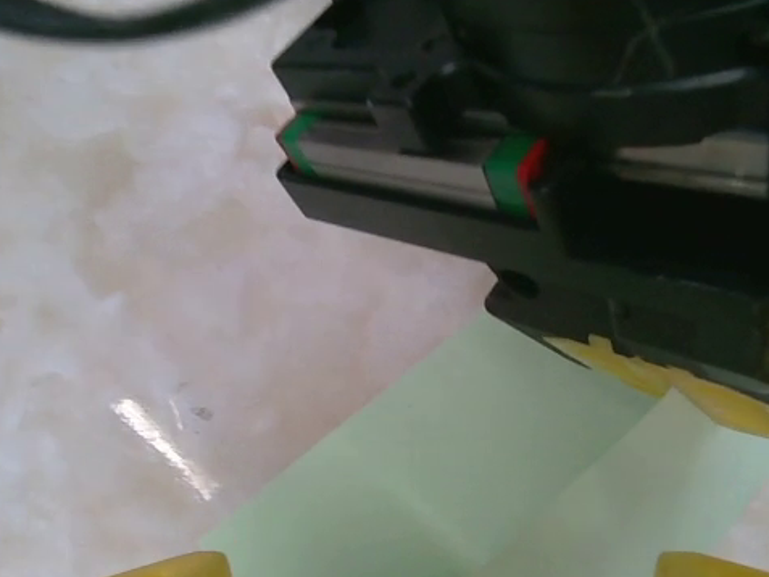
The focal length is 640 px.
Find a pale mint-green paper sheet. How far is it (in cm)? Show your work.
Position in the image: (424, 485)
Edge pixels: (368, 408), (492, 556)
Apparent span = √((492 - 368)² + (556 - 408)²) = 193 px
Physical span ≈ 5.3 cm
Depth = focal length · physical span / apparent span = 640 · 5.3 / 193 = 17.6 cm
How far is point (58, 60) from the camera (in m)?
0.218
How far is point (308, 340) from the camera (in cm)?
18.8
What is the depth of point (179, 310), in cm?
18.5
